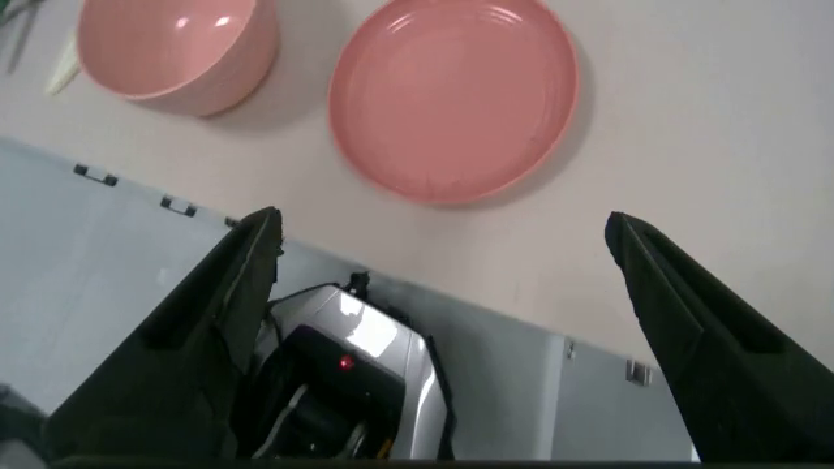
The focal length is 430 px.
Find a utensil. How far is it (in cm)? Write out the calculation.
Position in the image: (456, 82)
Opposite edges: (329, 101), (575, 101)
Apparent size = 575 - 329 = 246 px
Actual size ~ 17.7 cm
Depth = focal length * actual size / apparent size = 430 * 17.7 / 246 = 30.9 cm
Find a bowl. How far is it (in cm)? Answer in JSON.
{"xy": [177, 52], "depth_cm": 37.1}
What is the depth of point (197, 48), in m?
0.382
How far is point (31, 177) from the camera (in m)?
1.473
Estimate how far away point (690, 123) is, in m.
0.278
